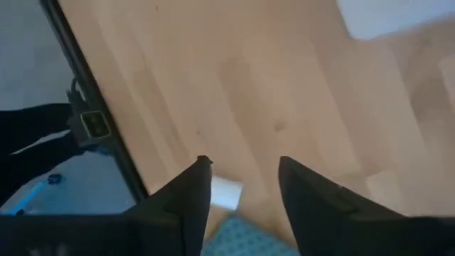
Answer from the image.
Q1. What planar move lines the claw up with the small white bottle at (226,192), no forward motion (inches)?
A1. left: 0.5, down: 5.8

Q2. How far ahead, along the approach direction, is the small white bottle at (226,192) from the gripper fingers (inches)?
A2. 7.2

